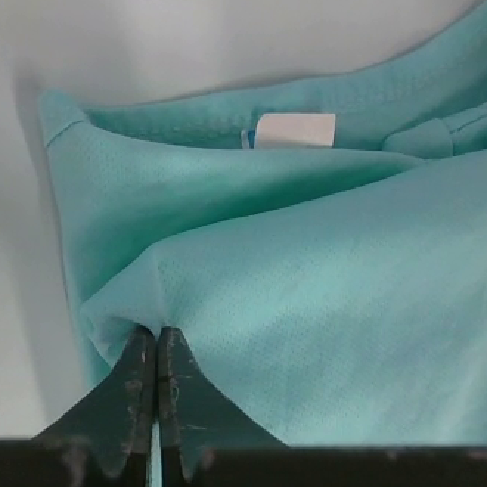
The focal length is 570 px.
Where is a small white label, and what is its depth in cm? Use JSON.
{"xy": [294, 133], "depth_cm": 17.7}
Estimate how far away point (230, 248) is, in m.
0.163
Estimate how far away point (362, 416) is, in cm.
19.8
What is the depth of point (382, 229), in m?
0.172
